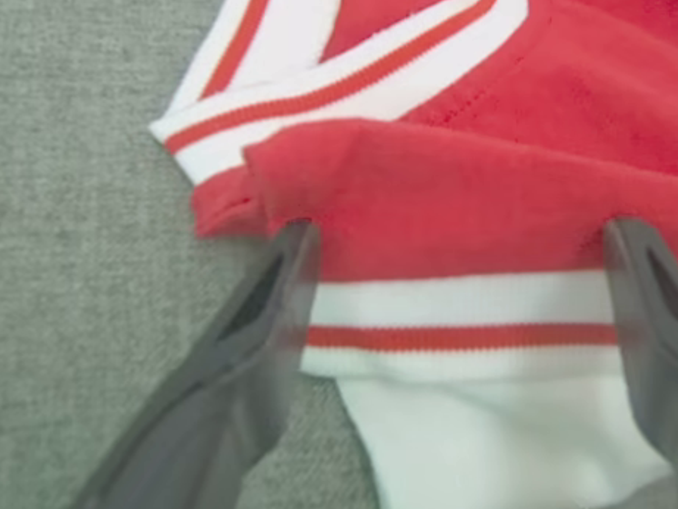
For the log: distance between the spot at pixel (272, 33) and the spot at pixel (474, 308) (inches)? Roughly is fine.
about 3 in

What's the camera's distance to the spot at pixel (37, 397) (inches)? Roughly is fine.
about 4 in

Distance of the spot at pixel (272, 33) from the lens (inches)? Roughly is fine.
about 6 in

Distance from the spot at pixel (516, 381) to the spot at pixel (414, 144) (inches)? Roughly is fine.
about 2 in

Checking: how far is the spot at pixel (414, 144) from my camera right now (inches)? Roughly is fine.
about 4 in

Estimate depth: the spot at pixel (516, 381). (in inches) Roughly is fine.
about 5 in

